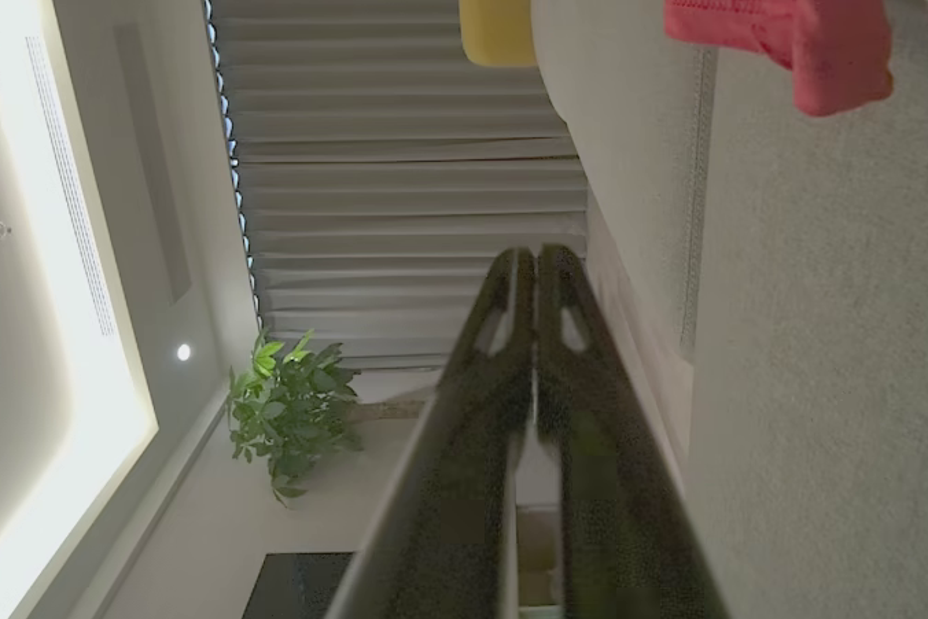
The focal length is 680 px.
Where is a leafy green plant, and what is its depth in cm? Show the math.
Location: (293, 397)
Edges: (287, 354), (299, 494)
Apparent span = √((299 - 287)² + (494 - 354)²) = 141 px
Physical span ≈ 70.5 cm
Distance = focal length · physical span / apparent span = 680 · 70.5 / 141 = 340.0 cm
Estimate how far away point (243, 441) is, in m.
3.390
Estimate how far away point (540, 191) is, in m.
3.924
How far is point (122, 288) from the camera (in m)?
3.248
